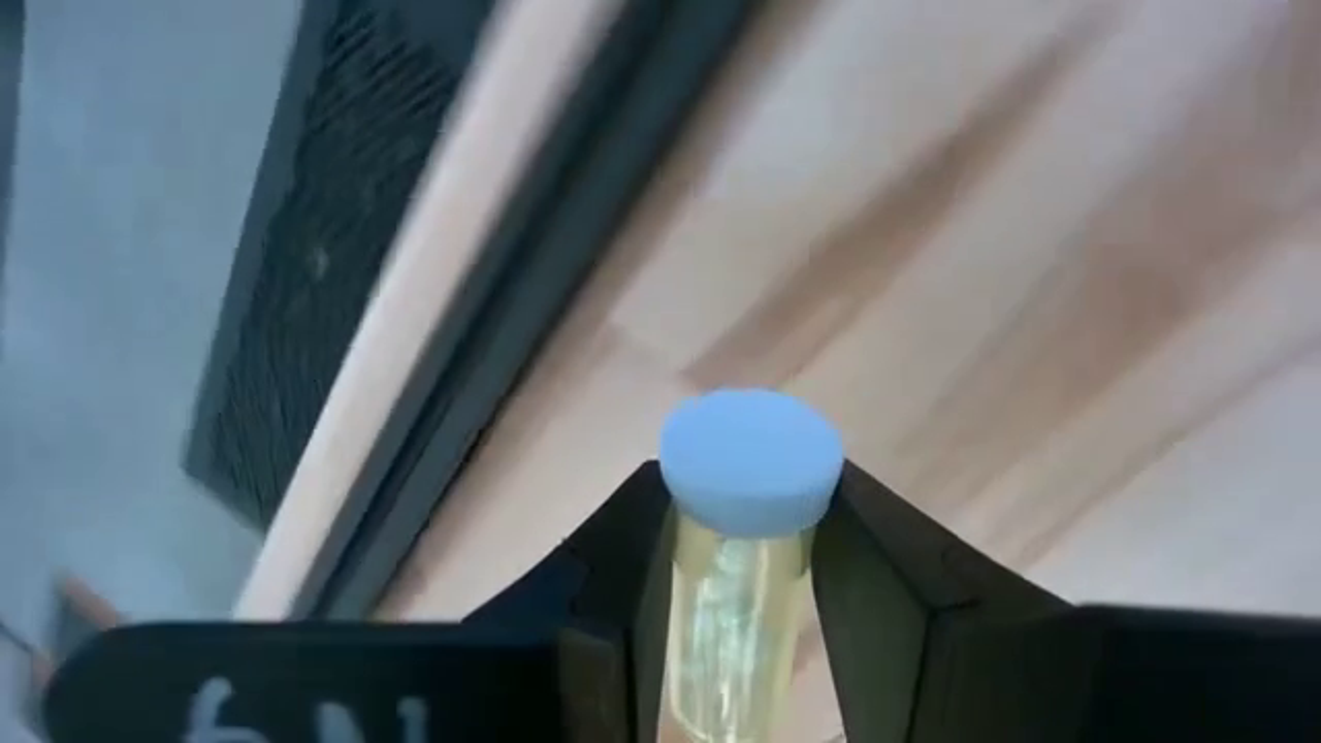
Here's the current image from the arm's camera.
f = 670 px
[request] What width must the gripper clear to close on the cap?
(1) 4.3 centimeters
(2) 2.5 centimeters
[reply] 2
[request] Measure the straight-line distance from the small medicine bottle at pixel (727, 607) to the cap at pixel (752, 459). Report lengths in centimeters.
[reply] 2.4 centimeters
